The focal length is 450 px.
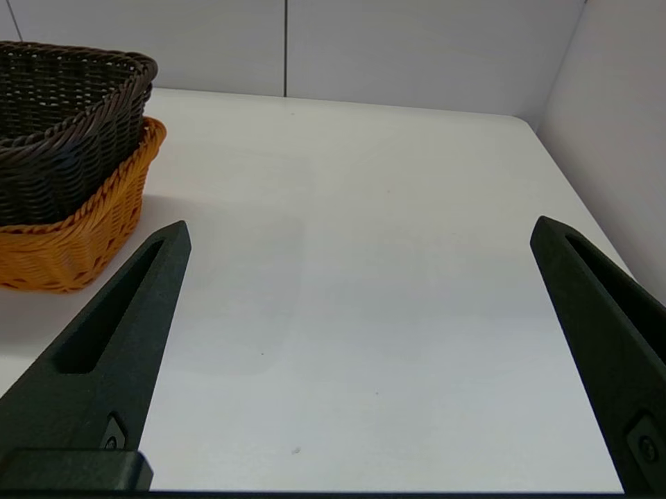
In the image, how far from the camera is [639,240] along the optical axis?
1.539 feet

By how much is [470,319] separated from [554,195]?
250mm

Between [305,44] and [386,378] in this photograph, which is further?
[305,44]

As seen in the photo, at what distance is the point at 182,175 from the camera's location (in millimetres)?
499

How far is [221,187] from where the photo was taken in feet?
1.59

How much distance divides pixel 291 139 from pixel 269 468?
1.429ft

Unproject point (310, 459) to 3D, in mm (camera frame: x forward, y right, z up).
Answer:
(257, -13, -122)

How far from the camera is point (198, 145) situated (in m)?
0.56

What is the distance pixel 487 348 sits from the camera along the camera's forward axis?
0.33 m

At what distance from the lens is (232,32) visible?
64.5cm

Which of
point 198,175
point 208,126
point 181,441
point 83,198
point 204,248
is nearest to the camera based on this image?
point 181,441

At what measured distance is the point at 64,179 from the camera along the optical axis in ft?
1.02

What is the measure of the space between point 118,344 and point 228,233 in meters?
0.35

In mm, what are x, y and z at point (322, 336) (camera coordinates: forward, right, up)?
(330, -8, -64)

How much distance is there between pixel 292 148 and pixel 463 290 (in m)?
0.30

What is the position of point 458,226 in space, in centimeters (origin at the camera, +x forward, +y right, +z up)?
(45.6, 12.6, 2.3)

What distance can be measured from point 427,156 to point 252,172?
8.76 inches

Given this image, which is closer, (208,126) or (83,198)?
(83,198)

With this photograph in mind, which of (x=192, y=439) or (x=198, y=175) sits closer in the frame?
(x=192, y=439)

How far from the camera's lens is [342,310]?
1.160 ft

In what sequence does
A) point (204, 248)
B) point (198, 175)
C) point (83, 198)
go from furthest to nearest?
point (198, 175), point (204, 248), point (83, 198)

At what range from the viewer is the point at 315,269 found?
389mm

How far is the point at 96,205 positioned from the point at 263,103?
0.41 m
